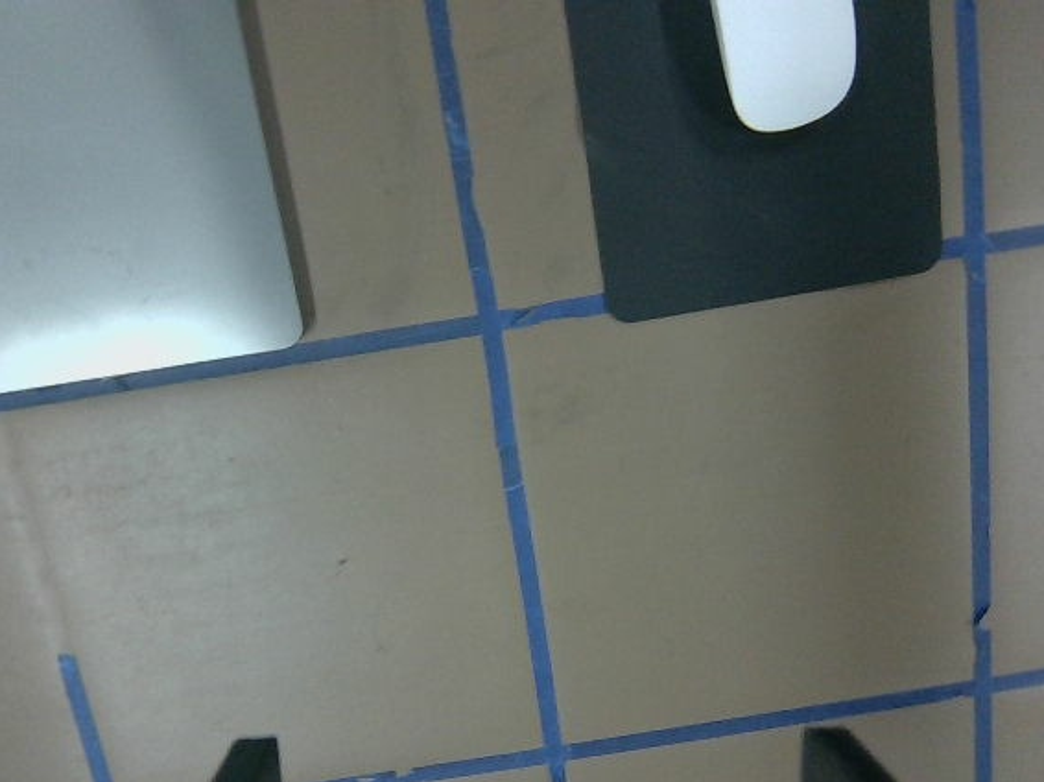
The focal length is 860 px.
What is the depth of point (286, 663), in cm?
45.7
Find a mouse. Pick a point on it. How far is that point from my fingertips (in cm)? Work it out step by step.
Where the fingertips would meet: pixel (535, 751), depth: about 16.0 cm
Mouse: pixel (790, 50), depth: about 37.0 cm
Ahead = object depth - fingertip depth = 37.0 - 16.0 = 21.0 cm
Right of the fingertips: about 12.6 cm
Down from the fingertips: about -22.7 cm
Distance = sqrt(ahead^2 + right^2 + down^2) = sqrt(21.0^2 + 12.6^2 + (-22.7)^2) = 33.4 cm
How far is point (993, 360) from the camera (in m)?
0.429
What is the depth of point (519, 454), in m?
0.433
